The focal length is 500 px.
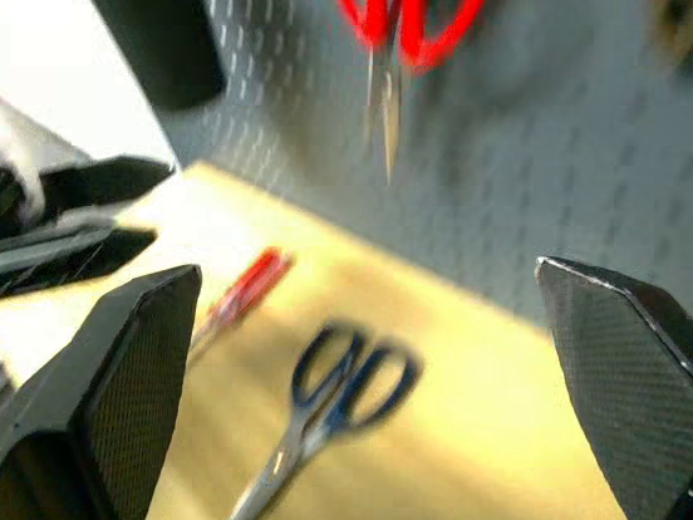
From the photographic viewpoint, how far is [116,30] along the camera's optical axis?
0.283m

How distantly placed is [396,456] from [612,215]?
0.613 feet

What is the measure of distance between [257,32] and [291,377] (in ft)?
0.833

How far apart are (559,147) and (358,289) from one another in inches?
8.43

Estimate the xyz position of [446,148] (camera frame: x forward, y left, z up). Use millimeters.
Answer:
(297, -59, 67)

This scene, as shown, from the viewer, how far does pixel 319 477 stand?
311mm

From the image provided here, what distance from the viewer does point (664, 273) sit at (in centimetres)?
24.9

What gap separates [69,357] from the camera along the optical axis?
0.064m

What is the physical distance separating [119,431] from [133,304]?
18mm

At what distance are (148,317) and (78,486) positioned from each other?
0.96 inches

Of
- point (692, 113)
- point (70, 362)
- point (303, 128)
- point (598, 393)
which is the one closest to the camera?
point (70, 362)

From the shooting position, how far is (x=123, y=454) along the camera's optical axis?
0.067 metres

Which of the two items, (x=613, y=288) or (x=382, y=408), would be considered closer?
(x=613, y=288)

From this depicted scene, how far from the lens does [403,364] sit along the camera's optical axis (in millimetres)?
358

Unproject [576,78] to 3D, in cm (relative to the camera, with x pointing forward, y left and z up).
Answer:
(21.6, -10.0, 7.9)

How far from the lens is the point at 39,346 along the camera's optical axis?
449mm

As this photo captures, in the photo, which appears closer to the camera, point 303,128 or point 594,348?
point 594,348

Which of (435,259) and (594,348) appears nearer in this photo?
(594,348)

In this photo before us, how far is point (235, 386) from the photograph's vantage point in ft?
1.223

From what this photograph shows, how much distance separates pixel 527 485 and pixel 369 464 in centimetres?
9.2

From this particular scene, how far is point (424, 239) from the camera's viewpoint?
14.70 inches

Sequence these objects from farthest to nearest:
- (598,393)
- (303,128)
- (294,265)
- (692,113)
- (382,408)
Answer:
1. (294,265)
2. (303,128)
3. (382,408)
4. (692,113)
5. (598,393)

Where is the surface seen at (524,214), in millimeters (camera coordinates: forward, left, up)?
(289, -102, 27)
